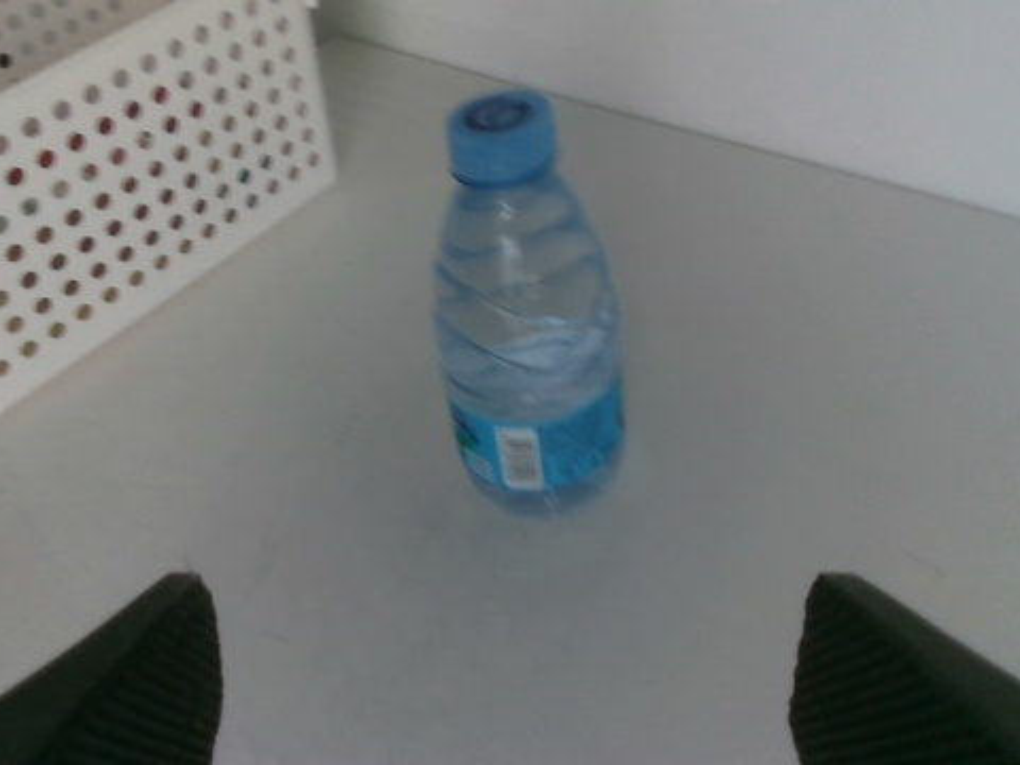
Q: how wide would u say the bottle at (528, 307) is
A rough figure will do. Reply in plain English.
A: Measured across, the bottle at (528, 307) comes to 6 centimetres.
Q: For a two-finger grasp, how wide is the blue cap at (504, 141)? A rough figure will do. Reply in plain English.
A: The blue cap at (504, 141) has a width of 3 centimetres.
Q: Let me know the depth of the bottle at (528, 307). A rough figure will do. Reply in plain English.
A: Along the camera's viewing axis, the bottle at (528, 307) is 30 centimetres out.
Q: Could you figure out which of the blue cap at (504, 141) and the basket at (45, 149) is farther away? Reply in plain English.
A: Of the blue cap at (504, 141) and the basket at (45, 149), the more distant from the viewpoint is the basket.
